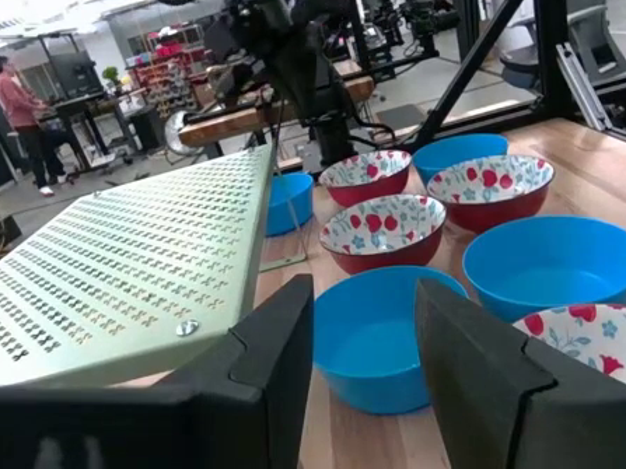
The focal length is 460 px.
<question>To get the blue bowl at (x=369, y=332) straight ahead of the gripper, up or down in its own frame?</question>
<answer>down</answer>
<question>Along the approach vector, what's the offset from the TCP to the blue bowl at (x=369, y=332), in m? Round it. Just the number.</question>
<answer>0.22</answer>
